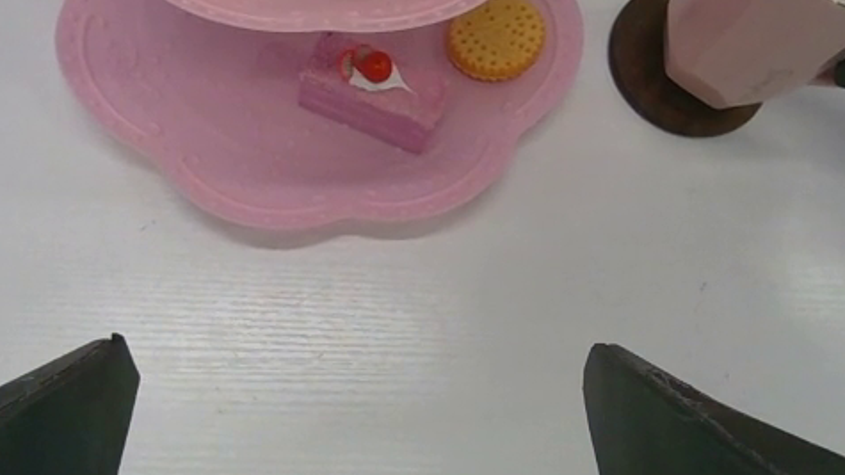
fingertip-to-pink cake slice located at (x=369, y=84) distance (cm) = 22.1
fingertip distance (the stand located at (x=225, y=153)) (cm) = 23.8
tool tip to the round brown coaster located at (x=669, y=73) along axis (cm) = 24.5
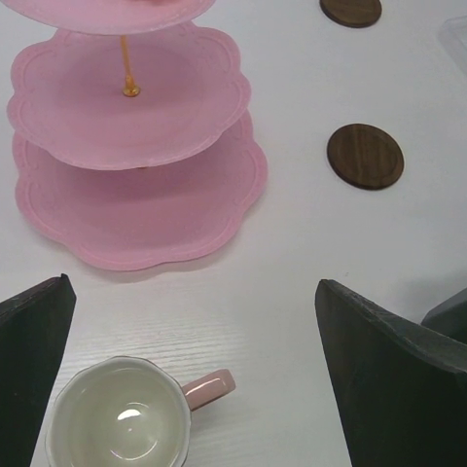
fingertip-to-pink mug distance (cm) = 22.6
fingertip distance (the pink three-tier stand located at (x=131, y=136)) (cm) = 22.0
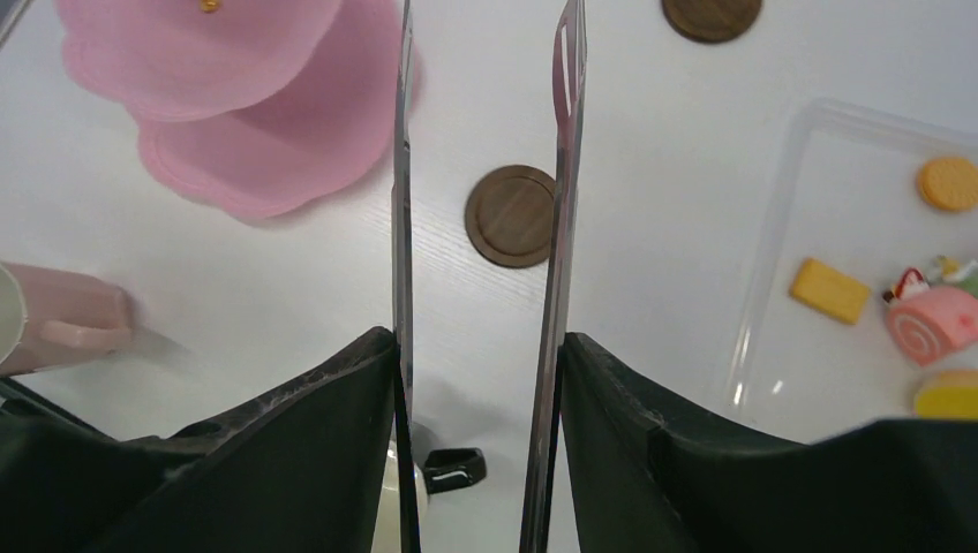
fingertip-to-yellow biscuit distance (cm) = 37.9
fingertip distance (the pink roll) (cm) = 38.7
